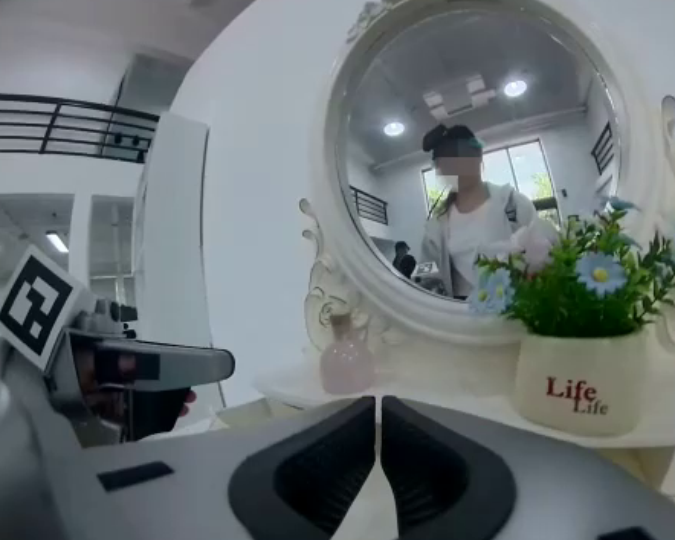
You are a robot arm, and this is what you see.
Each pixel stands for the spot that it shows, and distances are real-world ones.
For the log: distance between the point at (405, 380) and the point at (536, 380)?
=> 18.8 cm.
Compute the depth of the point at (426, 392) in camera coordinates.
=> 24.5 cm.
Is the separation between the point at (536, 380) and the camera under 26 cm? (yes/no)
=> Yes.
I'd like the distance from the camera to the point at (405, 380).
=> 29.3 cm.
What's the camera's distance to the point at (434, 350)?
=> 28.5 cm.
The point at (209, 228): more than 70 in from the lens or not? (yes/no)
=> No.
